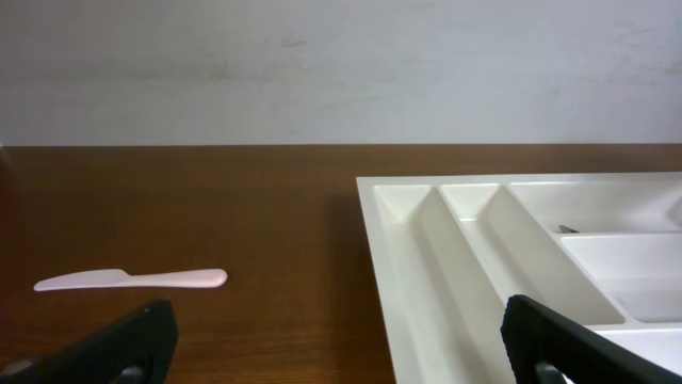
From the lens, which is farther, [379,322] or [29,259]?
[29,259]

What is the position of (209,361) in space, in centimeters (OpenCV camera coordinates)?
(-10.3, 12.9, 26.5)

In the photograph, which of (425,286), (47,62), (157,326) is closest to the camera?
(157,326)

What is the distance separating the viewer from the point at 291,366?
26.3 cm

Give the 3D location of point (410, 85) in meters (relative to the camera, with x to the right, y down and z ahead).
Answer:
(0.113, -0.177, 0.571)

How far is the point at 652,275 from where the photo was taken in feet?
1.135

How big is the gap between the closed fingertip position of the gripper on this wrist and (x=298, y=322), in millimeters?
218

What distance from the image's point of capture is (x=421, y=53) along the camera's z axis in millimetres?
548

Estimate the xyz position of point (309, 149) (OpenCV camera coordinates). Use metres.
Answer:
(-0.056, -0.074, 0.592)

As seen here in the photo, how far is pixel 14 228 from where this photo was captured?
39.4 centimetres

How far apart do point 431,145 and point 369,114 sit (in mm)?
126

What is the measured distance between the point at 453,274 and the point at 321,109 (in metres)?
0.360

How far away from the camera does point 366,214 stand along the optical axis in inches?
13.69

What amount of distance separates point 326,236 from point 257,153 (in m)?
0.249

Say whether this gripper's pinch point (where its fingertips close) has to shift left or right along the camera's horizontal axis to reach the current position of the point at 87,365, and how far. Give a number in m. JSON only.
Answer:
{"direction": "left", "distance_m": 0.046}

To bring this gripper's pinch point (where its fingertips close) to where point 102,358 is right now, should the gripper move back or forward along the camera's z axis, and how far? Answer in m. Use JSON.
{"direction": "back", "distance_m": 0.028}

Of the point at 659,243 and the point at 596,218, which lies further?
the point at 596,218

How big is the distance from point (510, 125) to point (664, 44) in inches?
10.39

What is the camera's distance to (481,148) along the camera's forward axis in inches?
23.94

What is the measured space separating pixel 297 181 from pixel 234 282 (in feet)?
0.658

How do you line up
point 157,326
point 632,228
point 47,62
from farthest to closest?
point 47,62, point 632,228, point 157,326

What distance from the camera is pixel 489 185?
40.6cm

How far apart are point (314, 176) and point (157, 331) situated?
43.3 cm

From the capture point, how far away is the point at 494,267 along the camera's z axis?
35.8 centimetres

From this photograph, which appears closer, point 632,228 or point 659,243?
point 659,243

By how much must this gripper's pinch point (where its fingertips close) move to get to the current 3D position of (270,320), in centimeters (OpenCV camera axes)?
(-6.1, 7.6, 20.2)

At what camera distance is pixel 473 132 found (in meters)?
0.617
